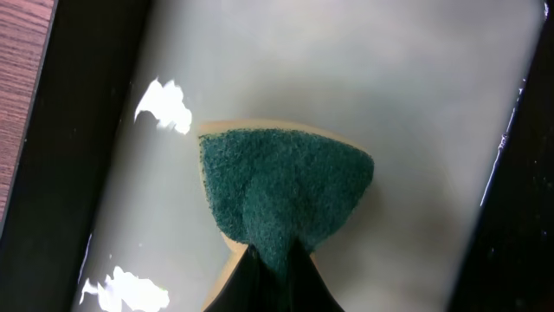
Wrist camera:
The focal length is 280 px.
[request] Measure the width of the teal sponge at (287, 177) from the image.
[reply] About 0.052 m, judging by the image.
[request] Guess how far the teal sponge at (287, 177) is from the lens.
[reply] Estimated at 0.093 m.
